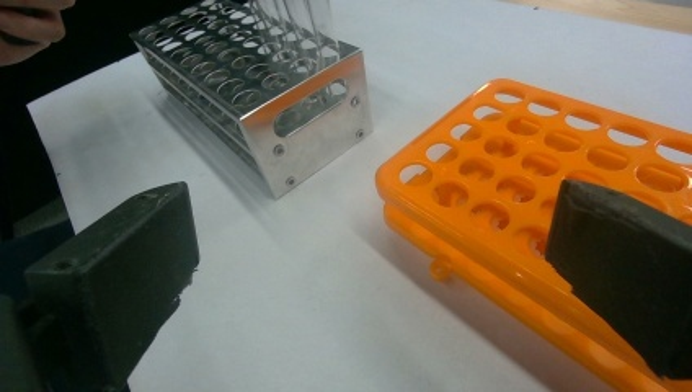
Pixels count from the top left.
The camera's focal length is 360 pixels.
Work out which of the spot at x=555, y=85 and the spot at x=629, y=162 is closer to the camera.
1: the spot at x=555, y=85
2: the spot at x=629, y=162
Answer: 2
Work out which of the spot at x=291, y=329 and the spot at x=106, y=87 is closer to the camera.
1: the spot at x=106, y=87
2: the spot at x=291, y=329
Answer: 2
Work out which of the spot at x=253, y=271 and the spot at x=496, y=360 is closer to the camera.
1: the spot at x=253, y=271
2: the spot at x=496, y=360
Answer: 2
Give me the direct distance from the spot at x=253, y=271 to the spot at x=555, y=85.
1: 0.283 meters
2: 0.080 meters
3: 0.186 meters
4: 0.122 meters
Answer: 1
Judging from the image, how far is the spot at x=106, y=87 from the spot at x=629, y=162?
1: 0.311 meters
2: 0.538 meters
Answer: 2
